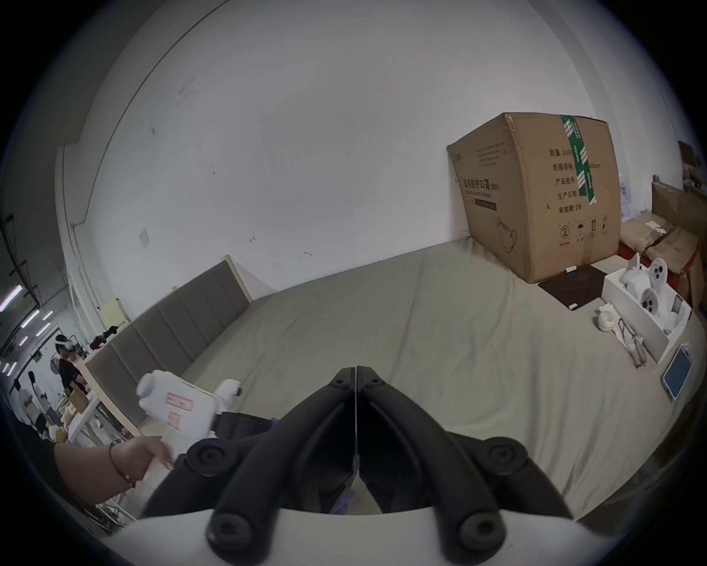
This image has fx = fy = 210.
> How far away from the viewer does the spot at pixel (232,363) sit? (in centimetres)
70.2 cm
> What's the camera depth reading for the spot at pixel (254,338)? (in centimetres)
83.5 cm
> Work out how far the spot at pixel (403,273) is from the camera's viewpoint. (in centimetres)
89.2 cm
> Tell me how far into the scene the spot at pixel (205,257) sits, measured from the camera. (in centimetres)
136.6 cm
